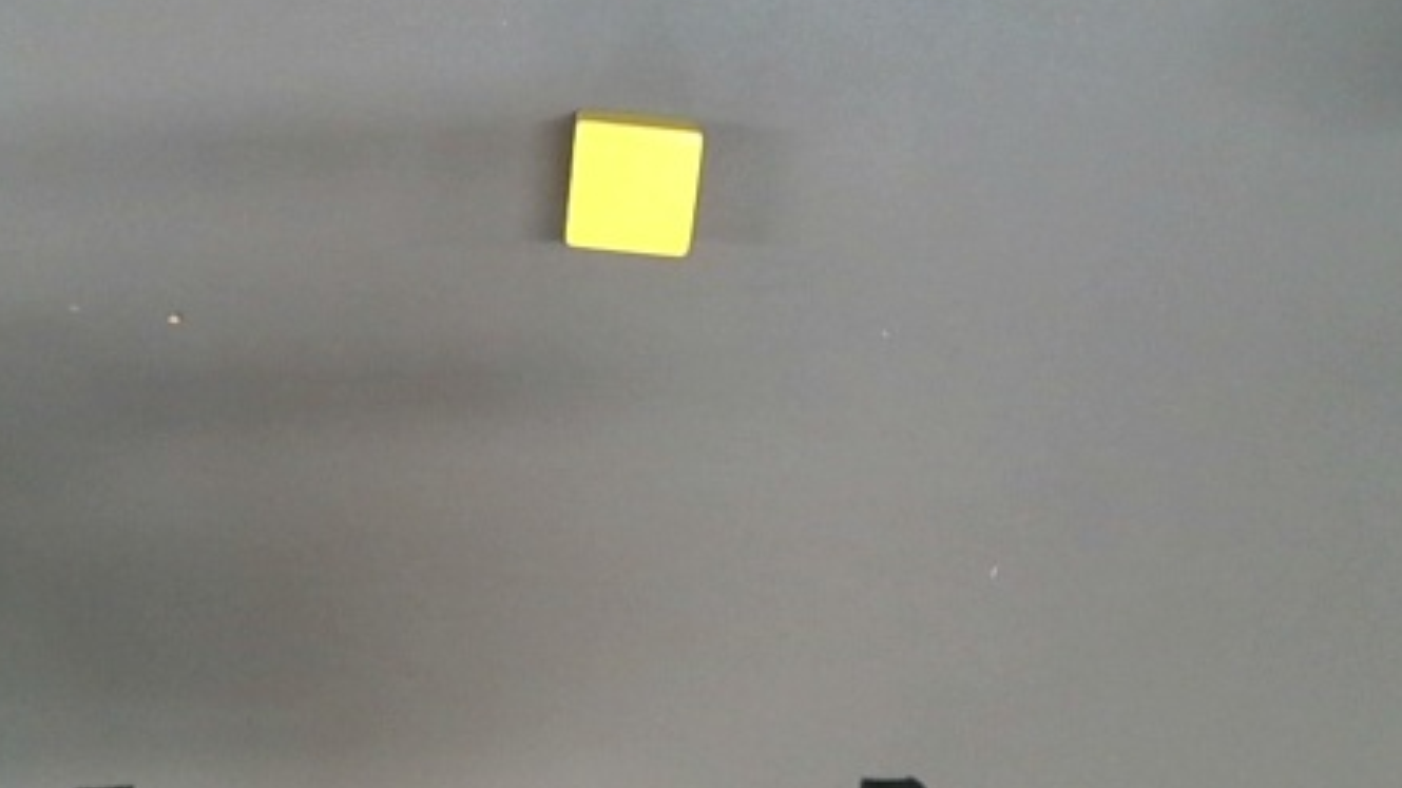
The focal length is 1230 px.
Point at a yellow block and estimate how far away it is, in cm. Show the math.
Position in the image: (631, 188)
Edge pixels: (623, 252), (641, 120)
Span in pixels = sqrt((641 - 623)**2 + (252 - 120)**2) = 133 px
Actual span ~ 5.2 cm
Distance = focal length * actual span / span in pixels = 1230 * 5.2 / 133 = 48.1 cm
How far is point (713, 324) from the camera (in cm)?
54.3
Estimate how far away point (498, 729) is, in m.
0.607
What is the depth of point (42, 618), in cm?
59.6
